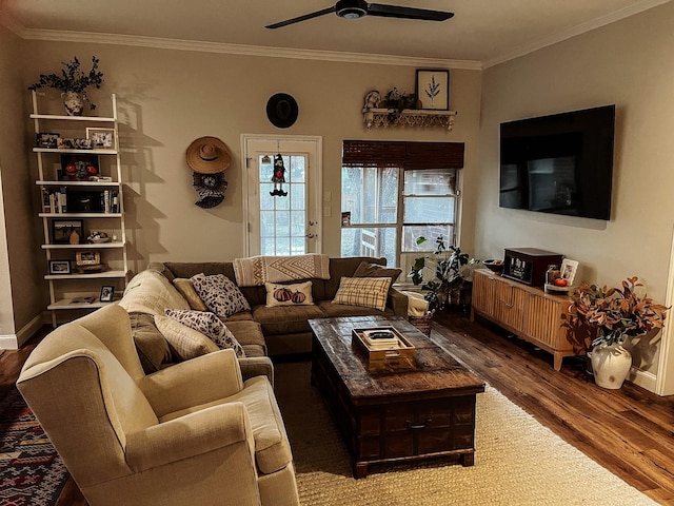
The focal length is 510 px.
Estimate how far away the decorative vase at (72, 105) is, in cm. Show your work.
Edge pixels: (72, 91), (72, 116)
True span ≈ 23.0 cm
Span in pixels = 116 − 91 = 25 px
Distance from the camera = focal length × true span ÷ span in pixels = 510 × 23.0 ÷ 25 = 469.2 cm
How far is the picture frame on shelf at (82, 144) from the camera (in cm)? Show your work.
Edge pixels: (73, 143), (91, 143)
True span ≈ 17.9 cm
Span in pixels = 91 − 73 = 18 px
Distance from the camera = focal length × true span ÷ span in pixels = 510 × 17.9 ÷ 18 = 507.2 cm
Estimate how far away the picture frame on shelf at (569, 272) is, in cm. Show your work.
Edge pixels: (574, 259), (567, 285)
True span ≈ 23.0 cm
Span in pixels = √((574 − 567)² + (285 − 259)²) = 27 px
Distance from the camera = focal length × true span ÷ span in pixels = 510 × 23.0 ÷ 27 = 434.4 cm
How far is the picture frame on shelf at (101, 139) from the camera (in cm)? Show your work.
Edge pixels: (86, 137), (117, 137)
True span ≈ 30.5 cm
Span in pixels = 117 − 86 = 31 px
Distance from the camera = focal length × true span ÷ span in pixels = 510 × 30.5 ÷ 31 = 501.8 cm
